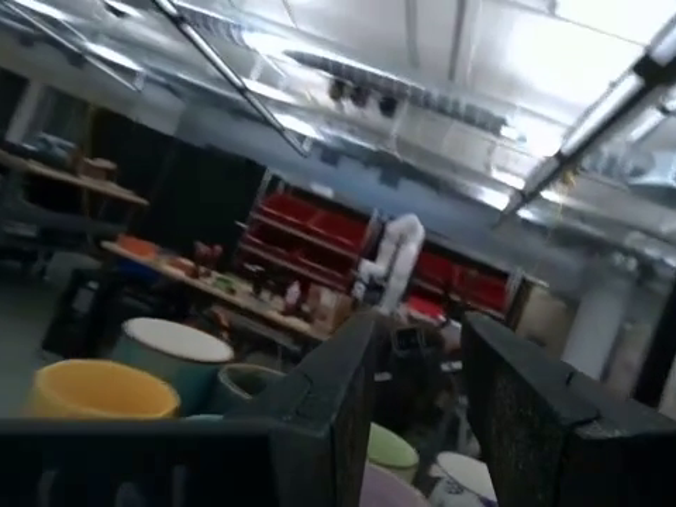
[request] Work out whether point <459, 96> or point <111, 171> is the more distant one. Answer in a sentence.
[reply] That's point <111, 171>.
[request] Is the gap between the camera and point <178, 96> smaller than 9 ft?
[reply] No.
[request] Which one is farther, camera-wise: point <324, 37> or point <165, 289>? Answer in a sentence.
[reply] My answer is point <324, 37>.
